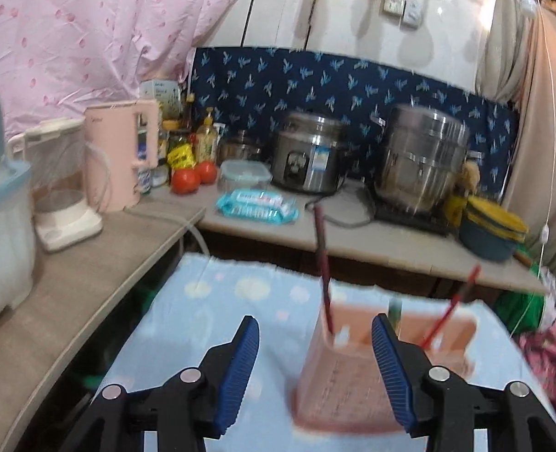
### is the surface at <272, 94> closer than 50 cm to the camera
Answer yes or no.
No.

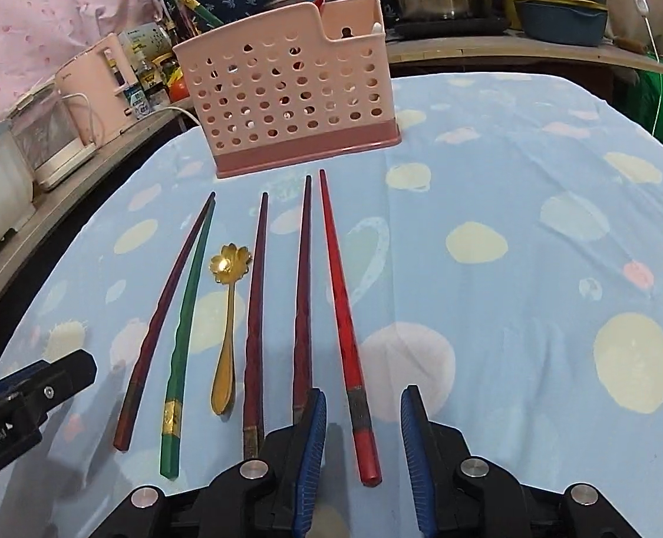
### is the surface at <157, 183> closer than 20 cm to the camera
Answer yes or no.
No.

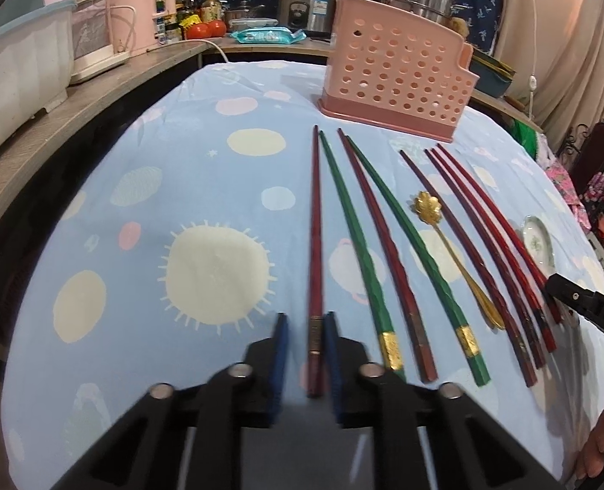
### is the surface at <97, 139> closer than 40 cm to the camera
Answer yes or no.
Yes.

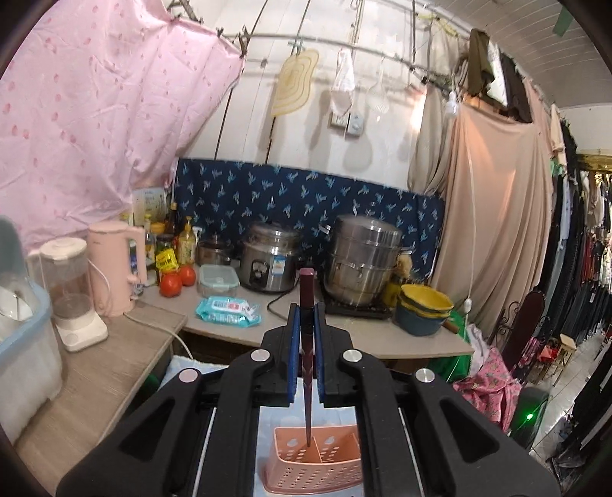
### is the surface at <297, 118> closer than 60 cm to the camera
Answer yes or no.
No.

